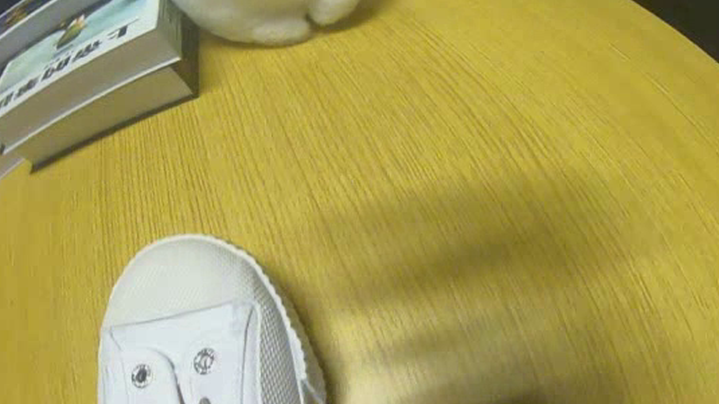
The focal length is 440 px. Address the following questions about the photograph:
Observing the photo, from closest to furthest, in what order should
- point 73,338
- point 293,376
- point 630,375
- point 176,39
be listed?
1. point 293,376
2. point 630,375
3. point 73,338
4. point 176,39

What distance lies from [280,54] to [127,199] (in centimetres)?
15.7

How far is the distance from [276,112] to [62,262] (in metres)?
0.177

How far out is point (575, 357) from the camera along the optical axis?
6.32 inches

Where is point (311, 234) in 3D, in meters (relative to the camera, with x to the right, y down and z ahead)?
(-0.023, 0.018, 0.214)

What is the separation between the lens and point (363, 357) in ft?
0.573

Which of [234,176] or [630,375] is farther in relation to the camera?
[234,176]

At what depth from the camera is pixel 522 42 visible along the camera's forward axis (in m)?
0.269

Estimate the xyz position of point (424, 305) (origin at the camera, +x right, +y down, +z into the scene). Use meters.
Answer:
(0.028, 0.049, 0.183)

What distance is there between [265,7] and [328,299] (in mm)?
226

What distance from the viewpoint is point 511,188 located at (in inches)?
8.20

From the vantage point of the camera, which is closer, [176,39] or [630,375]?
[630,375]

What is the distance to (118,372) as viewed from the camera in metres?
0.128

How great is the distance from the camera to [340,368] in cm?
17.4

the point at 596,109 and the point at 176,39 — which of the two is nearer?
the point at 596,109

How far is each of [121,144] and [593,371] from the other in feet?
1.068

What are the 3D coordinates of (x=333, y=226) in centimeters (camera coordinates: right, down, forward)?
(-1.2, 1.3, 21.4)

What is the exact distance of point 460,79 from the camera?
10.07 inches

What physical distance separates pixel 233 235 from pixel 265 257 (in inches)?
0.97

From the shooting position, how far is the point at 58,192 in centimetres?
27.7

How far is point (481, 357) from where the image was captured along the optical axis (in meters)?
0.167

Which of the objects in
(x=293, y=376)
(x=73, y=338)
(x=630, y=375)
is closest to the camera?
(x=293, y=376)

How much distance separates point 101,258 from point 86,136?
0.127 metres
